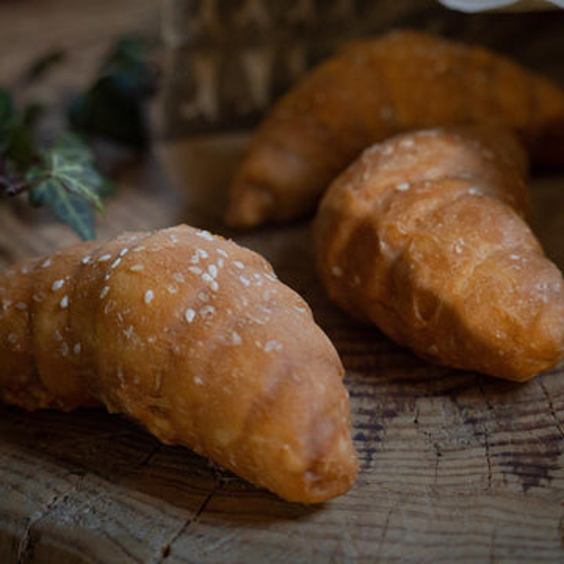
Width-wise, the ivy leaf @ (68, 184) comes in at 0.036 m.
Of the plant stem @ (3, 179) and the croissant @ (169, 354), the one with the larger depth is the plant stem.
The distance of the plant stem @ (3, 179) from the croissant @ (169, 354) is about 0.142 m.
